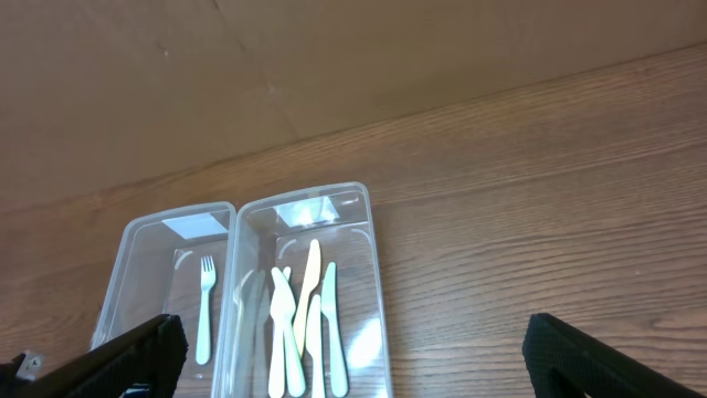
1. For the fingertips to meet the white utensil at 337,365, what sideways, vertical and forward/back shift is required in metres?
left: 0.018, then down: 0.309, then forward: 0.252
